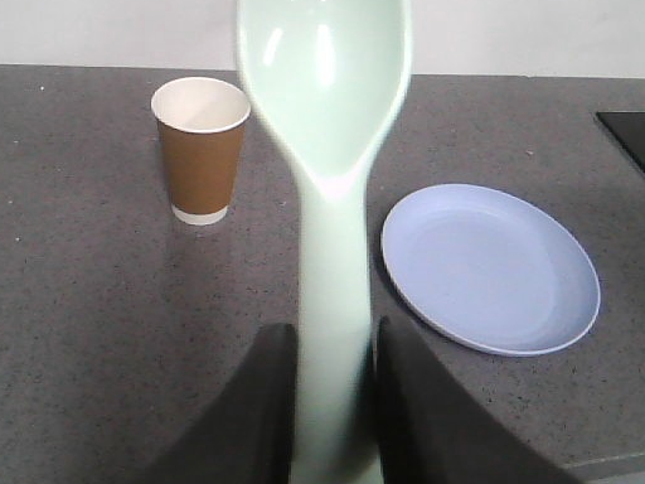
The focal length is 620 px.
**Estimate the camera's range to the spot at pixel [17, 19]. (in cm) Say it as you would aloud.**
Seventy-five centimetres.

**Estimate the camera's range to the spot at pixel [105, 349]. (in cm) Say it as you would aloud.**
Fifty-three centimetres.

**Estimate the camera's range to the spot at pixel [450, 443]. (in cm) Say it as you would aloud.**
Eight centimetres.

